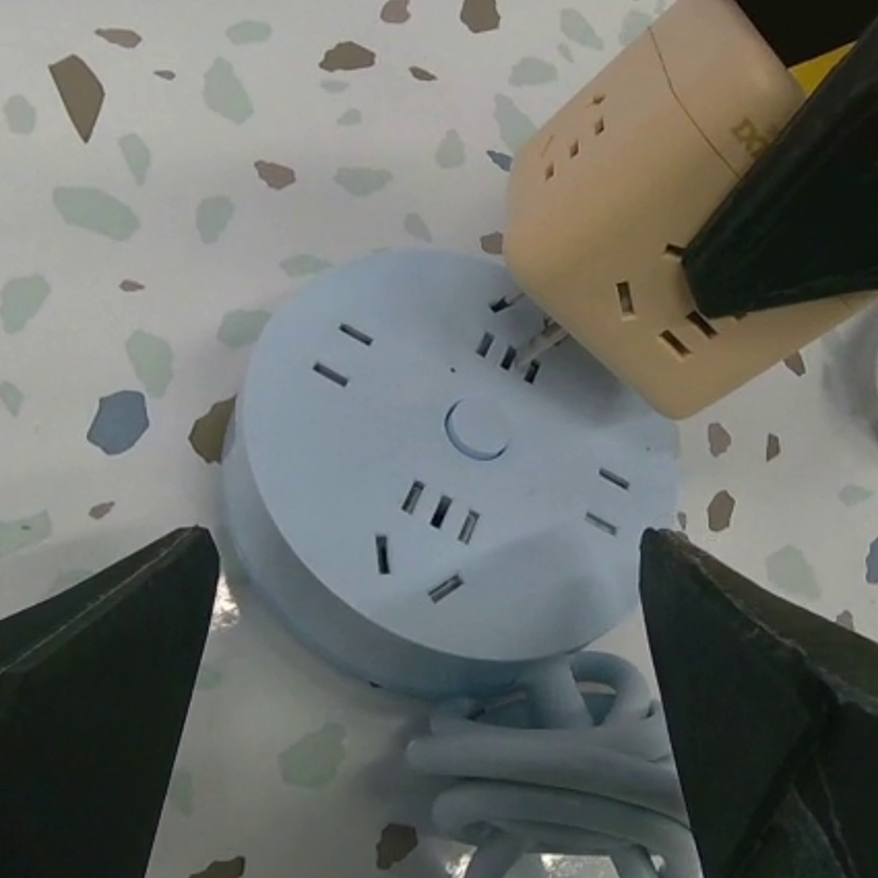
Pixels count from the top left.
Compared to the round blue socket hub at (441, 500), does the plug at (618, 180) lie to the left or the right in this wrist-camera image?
Right.
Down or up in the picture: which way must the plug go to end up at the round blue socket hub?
Down.
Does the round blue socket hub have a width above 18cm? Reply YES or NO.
NO.
